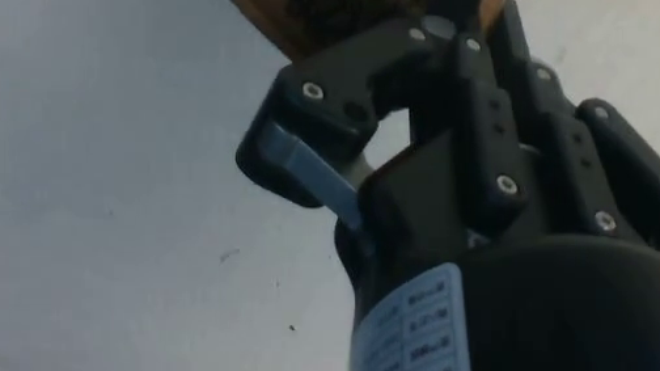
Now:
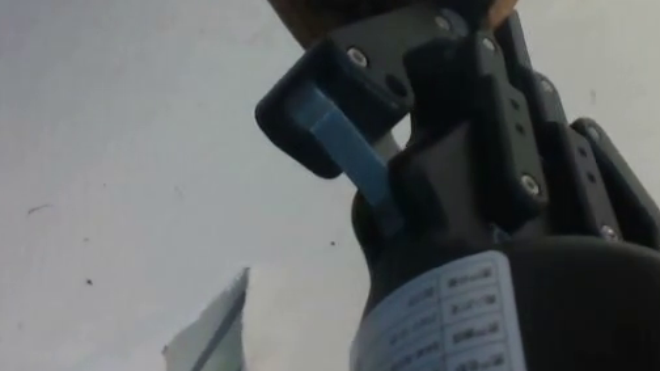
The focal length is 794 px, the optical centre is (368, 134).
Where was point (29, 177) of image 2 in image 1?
[213, 232]
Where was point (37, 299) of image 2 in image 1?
[248, 354]
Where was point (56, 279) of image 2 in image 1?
[260, 334]
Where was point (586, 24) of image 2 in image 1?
out of view
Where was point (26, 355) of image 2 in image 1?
out of view
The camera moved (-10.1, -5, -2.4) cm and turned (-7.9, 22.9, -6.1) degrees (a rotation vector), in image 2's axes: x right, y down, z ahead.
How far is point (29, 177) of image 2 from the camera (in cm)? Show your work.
In image 1: (213, 232)
Lens distortion: small
With the camera's turn undone = (213, 232) rotated by (7.9, -22.9, 6.1) degrees = (-170, 89)
Parallax in x = -170 - 29 = -199 px
Pixels from centre = -170 - 368 = -538 px
Depth = (focal length × move right - pixels from centre × move ahead) / parallax = (794 × (-10.1) - (-538) × (-2.4)) / (-199) = (-8019.4 - 1291.2) / (-199) = -9310.6 / (-199) = 46.8 cm
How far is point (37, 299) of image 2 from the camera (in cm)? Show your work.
In image 1: (248, 354)
Lens distortion: small
With the camera's turn undone = (248, 354) rotated by (7.9, -22.9, 6.1) degrees = (-130, 230)
Parallax in x = -130 - 37 = -167 px
Pixels from centre = -130 - 368 = -498 px
Depth = (focal length × move right - pixels from centre × move ahead) / parallax = (794 × (-10.1) - (-498) × (-2.4)) / (-167) = (-8019.4 - 1195.2) / (-167) = -9214.6 / (-167) = 55.2 cm
